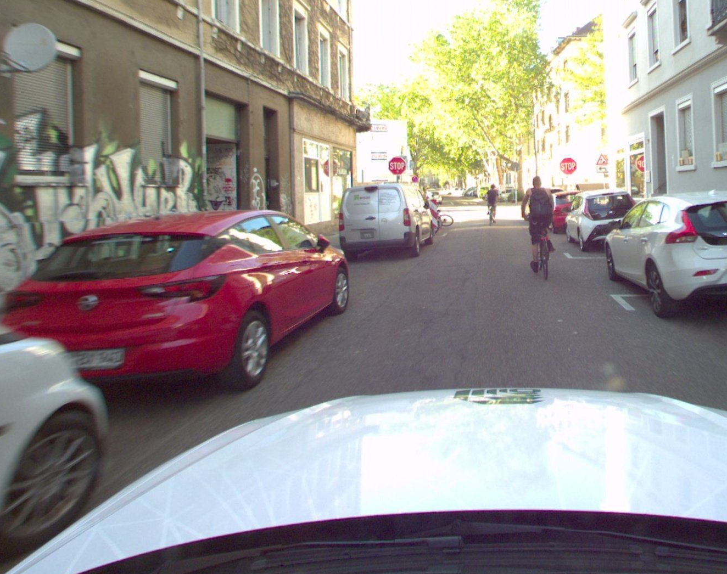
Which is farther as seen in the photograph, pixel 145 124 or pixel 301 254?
pixel 145 124

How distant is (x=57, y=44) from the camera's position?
7.59 m

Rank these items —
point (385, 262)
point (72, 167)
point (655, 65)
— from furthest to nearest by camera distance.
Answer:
point (655, 65), point (385, 262), point (72, 167)

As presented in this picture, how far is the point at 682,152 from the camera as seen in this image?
13.7 meters

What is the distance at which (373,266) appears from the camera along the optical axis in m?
11.7

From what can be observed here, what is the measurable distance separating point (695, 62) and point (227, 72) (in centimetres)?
1178

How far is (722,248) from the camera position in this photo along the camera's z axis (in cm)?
509

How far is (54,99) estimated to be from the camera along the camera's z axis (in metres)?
8.78

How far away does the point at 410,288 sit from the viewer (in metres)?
8.59

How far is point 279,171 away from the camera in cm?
1634

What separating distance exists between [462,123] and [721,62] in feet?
125

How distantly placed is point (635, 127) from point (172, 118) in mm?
15893

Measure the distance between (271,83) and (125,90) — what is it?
6136 mm

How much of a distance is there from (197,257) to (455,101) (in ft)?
150

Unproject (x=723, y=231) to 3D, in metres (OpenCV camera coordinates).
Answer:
(3.81, -0.50, 4.99)

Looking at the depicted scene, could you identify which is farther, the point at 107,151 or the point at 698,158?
the point at 698,158

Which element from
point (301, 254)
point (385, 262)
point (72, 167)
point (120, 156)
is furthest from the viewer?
point (385, 262)

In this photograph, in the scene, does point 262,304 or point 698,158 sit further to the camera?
point 698,158

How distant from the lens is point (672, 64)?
13743 mm

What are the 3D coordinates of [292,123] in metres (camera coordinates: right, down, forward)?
(-2.13, -5.00, 16.92)

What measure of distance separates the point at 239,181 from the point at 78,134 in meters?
5.63

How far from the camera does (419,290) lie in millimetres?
8397

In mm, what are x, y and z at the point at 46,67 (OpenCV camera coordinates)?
(-3897, -2783, 7476)
